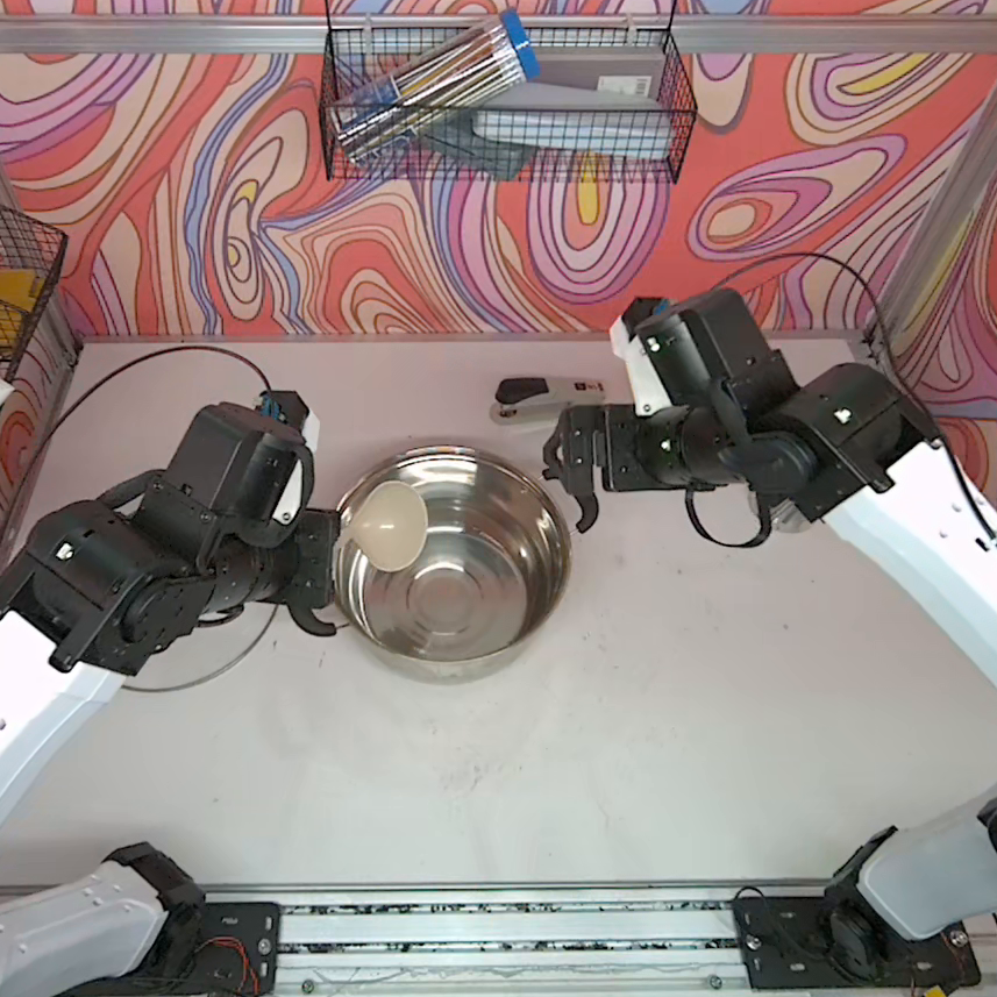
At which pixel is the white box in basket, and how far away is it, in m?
(599, 100), 0.900 m
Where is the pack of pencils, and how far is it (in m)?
(499, 56), 0.791 m
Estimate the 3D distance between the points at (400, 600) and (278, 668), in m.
0.153
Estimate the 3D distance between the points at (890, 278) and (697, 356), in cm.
83.3
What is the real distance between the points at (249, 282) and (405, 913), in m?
0.795
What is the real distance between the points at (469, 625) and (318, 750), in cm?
20.8
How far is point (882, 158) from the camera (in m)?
1.066
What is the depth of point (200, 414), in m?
0.477
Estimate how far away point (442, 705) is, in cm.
88.9
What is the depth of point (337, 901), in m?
0.781
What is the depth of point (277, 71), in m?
0.969
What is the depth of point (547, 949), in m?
0.760
